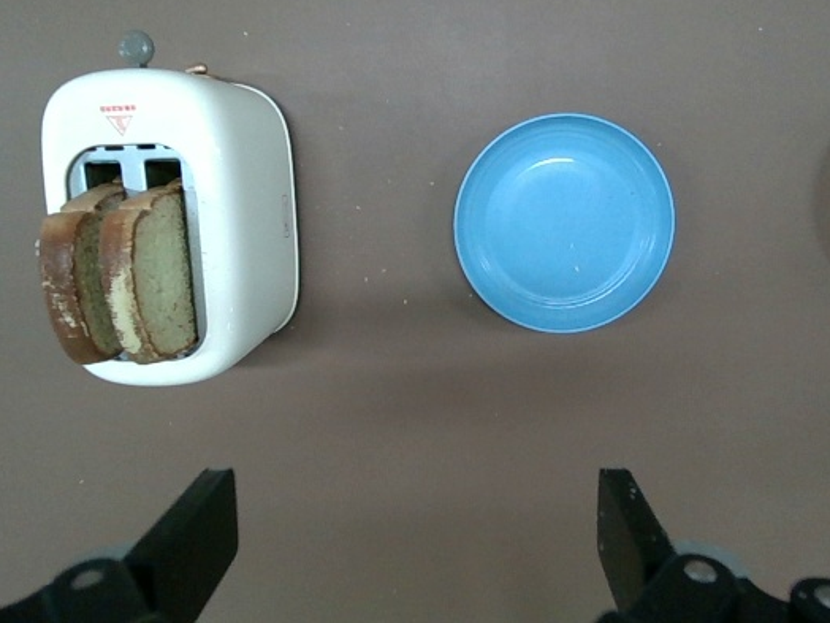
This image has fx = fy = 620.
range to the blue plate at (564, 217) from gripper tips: 16.8 in.
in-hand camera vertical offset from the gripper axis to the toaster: 4.8 in up.
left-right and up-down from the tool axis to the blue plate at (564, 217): 4.2 in to the right, 2.2 in up.
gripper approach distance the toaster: 10.0 in.
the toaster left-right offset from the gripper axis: 7.6 in to the left.
